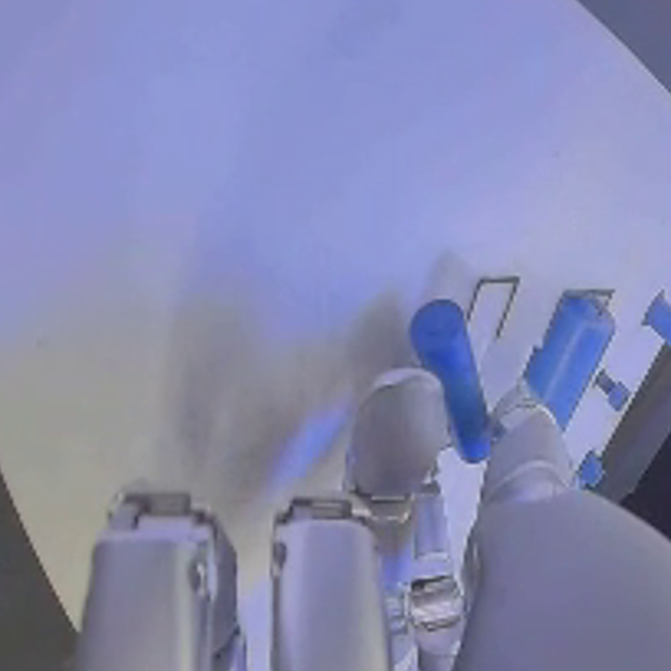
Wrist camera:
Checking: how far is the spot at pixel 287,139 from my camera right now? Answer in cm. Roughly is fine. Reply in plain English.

Along the camera's viewing axis, the spot at pixel 287,139 is 9 centimeters out.

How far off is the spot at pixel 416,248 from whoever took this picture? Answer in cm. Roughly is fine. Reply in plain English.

The distance from the camera to the spot at pixel 416,248 is 12 centimeters.

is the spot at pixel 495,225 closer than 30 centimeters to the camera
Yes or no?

yes

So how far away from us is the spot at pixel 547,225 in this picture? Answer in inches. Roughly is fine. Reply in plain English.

The camera is separated from the spot at pixel 547,225 by 6 inches.

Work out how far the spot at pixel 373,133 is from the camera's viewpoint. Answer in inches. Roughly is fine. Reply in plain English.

The spot at pixel 373,133 lies at roughly 4 inches from the camera.

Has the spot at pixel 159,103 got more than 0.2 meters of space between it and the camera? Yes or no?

no

